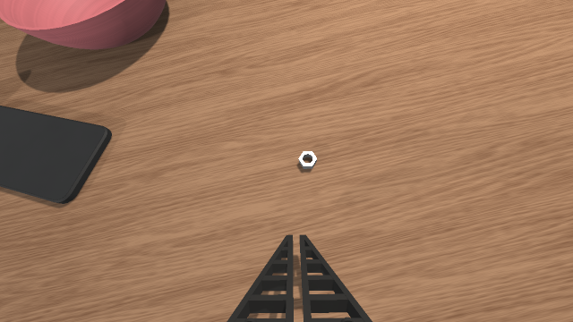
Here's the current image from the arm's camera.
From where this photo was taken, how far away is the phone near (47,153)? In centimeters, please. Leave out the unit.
20.5
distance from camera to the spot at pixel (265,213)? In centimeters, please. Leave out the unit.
17.2
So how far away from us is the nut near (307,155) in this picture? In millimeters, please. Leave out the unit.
182
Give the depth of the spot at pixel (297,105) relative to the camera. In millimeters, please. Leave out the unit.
207
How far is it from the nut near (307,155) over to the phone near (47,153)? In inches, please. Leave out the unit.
9.4
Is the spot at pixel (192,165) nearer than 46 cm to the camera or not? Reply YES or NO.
YES
